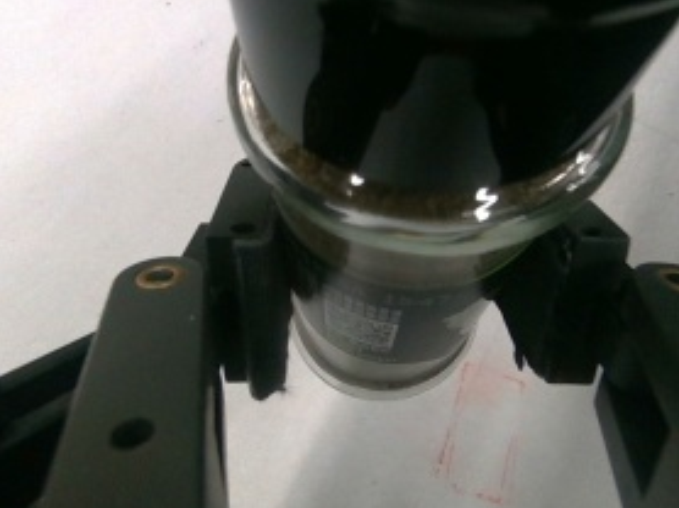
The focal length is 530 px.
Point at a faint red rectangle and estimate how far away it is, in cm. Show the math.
Position in the image: (477, 460)
Edges: (469, 494), (503, 372)
Apparent size = sqrt((503 - 469)**2 + (494 - 372)**2) = 127 px
Actual size ~ 4.5 cm
Distance from the camera = focal length * actual size / apparent size = 530 * 4.5 / 127 = 18.8 cm
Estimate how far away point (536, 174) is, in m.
0.07
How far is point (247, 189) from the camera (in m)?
0.10
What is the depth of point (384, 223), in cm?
6.7
